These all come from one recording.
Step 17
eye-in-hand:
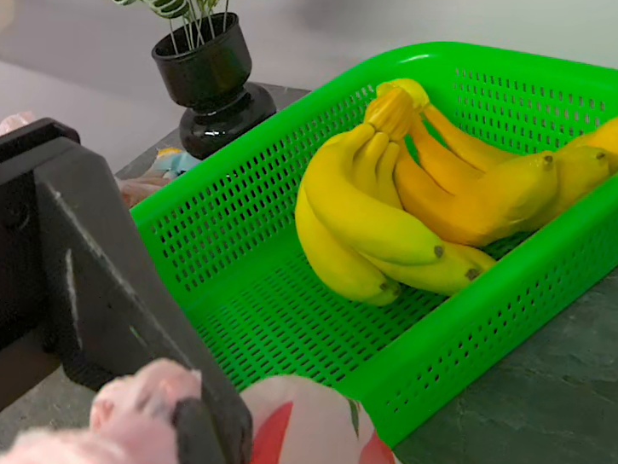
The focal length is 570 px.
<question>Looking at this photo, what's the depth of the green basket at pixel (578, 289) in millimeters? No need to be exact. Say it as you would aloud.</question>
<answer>Four hundred nineteen millimetres</answer>
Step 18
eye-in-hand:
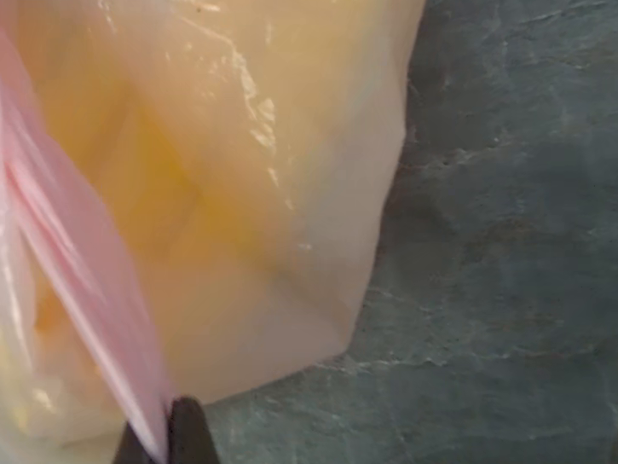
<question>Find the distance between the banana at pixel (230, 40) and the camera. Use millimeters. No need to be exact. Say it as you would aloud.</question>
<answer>One hundred twelve millimetres</answer>
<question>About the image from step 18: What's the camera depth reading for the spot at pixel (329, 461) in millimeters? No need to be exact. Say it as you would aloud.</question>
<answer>Two hundred eight millimetres</answer>
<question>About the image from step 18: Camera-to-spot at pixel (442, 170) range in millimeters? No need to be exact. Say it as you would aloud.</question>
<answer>Two hundred twenty-one millimetres</answer>
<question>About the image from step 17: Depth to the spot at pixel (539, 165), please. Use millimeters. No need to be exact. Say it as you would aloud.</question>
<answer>Three hundred fifty-five millimetres</answer>
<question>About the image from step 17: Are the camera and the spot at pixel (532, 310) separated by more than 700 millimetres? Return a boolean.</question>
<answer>False</answer>
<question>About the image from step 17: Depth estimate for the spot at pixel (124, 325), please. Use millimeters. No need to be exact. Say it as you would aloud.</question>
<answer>One hundred thirty millimetres</answer>
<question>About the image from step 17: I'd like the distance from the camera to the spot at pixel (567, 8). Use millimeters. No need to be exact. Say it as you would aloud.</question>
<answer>Five hundred twenty-five millimetres</answer>
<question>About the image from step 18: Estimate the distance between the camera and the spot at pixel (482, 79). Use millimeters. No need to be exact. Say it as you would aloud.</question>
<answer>Two hundred twenty-five millimetres</answer>
